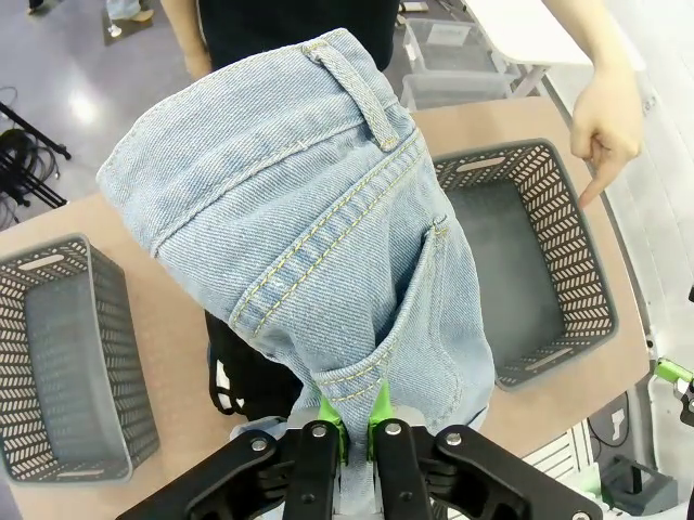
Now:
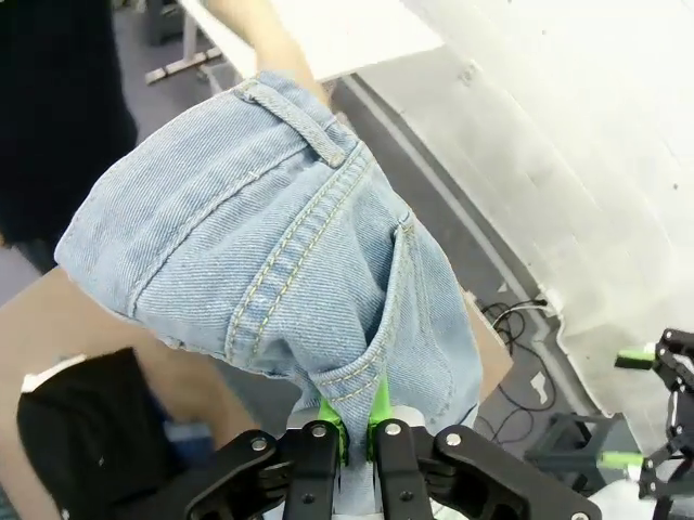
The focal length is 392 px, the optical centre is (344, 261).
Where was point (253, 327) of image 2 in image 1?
moved
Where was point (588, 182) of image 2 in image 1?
out of view
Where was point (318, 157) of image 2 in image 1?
moved
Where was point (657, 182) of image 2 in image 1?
out of view
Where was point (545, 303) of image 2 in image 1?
[651, 345]
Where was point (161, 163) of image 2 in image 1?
moved
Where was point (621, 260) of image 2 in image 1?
out of view
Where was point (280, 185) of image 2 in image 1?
moved
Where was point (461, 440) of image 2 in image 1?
on the gripper
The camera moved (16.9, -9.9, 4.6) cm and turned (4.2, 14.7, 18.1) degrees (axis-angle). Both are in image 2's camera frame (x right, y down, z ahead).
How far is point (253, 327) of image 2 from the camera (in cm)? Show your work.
In image 1: it moved, so can't triangulate
Depth by eye ≈ 10.5 cm
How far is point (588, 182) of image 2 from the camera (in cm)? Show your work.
In image 1: out of view, so can't triangulate
Depth by eye ≈ 130.3 cm
